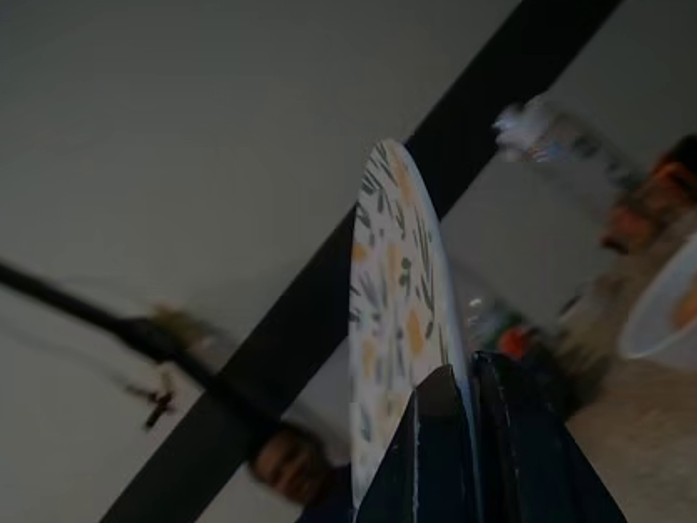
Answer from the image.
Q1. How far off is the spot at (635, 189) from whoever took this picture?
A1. ~28.2 inches.

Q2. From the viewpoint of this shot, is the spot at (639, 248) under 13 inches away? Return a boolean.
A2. False

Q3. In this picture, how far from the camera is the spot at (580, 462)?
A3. ~3.1 inches.

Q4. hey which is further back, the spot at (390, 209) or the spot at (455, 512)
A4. The spot at (390, 209).

